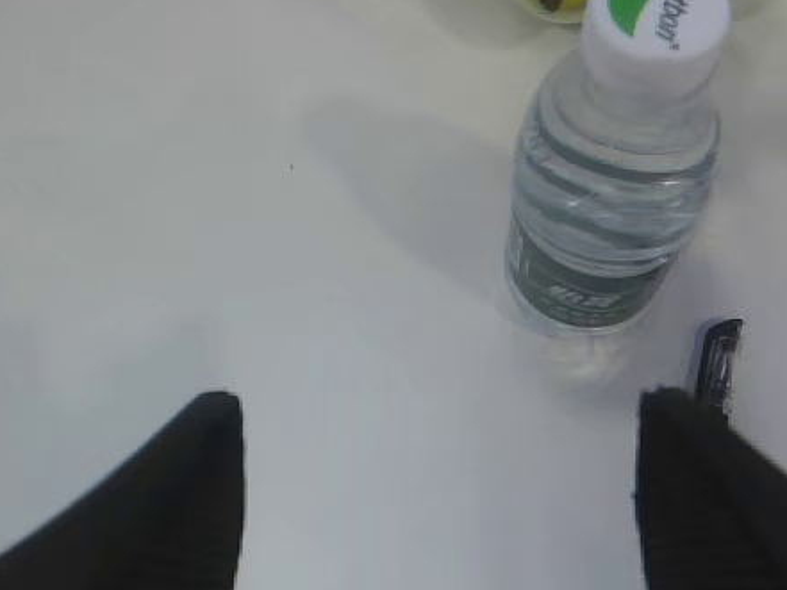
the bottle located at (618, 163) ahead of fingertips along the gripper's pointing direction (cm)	12.0
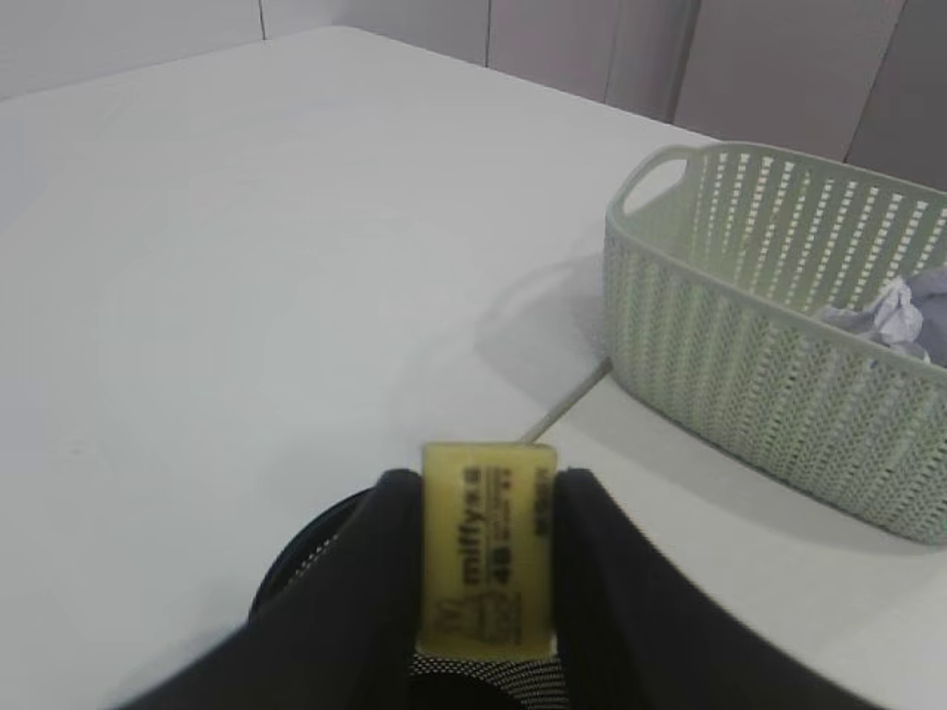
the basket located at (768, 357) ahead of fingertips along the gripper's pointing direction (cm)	17.1
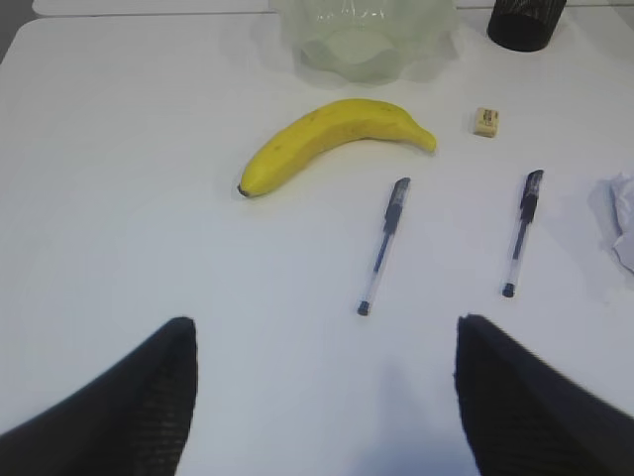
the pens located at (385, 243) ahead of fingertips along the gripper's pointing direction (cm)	28.5
